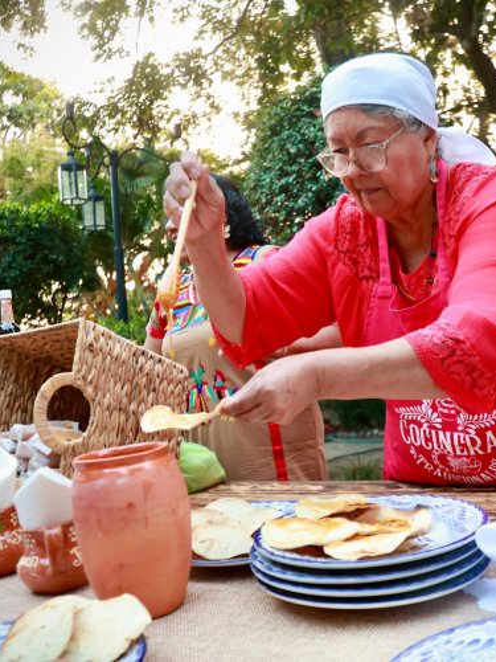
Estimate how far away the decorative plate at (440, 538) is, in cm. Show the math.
Opposite edges: (255, 548), (486, 516)
Physical span ≈ 34.2 cm
Span in the image = sqrt((486 - 255)^2 + (548 - 516)^2) = 233 px
Focal length ≈ 690 px
Distance from the camera = focal length * physical span / span in the image = 690 * 34.2 / 233 = 101.3 cm
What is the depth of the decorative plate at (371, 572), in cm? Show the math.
Opposite edges: (252, 562), (483, 556)
Physical span ≈ 30.3 cm
Span in the image = sqrt((483 - 252)^2 + (562 - 556)^2) = 231 px
Distance from the camera = focal length * physical span / span in the image = 690 * 30.3 / 231 = 90.5 cm
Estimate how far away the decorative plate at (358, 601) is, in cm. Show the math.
Opposite edges: (253, 575), (486, 571)
Physical span ≈ 29.8 cm
Span in the image = sqrt((486 - 253)^2 + (575 - 571)^2) = 233 px
Distance from the camera = focal length * physical span / span in the image = 690 * 29.8 / 233 = 88.2 cm
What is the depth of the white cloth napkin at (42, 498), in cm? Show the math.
Opposite edges: (42, 467), (42, 528)
Physical span ≈ 9.2 cm
Span in the image = 528 - 467 = 61 px
Distance from the camera = focal length * physical span / span in the image = 690 * 9.2 / 61 = 104.1 cm
